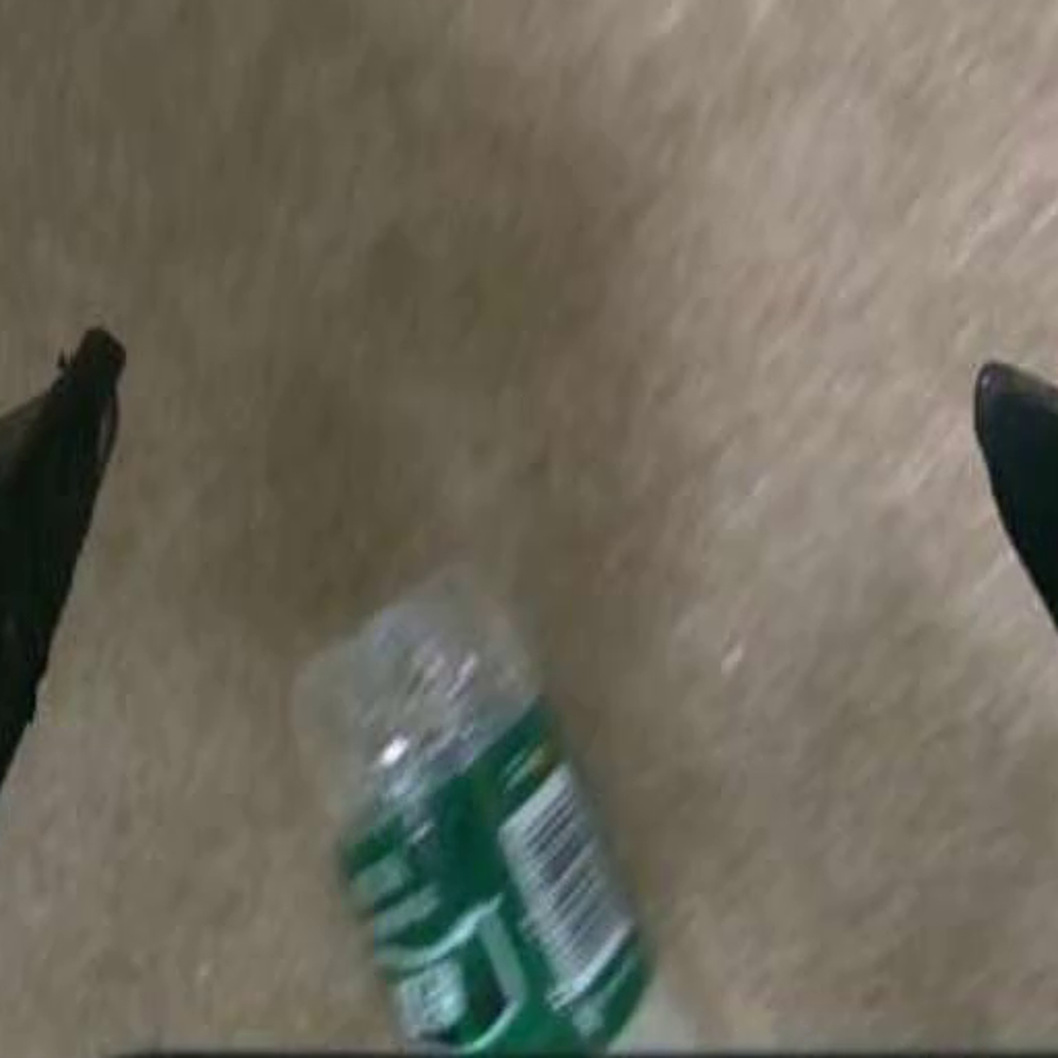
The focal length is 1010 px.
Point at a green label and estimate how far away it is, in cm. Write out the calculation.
Position in the image: (505, 937)
Opposite edges: (375, 953), (606, 862)
Apparent size = √((606 − 375)² + (953 − 862)²) = 248 px
True size ≈ 4.9 cm
Depth = focal length × true size / apparent size = 1010 × 4.9 / 248 = 20.0 cm
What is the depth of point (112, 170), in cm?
22.6
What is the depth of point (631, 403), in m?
0.217
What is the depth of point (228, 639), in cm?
21.0
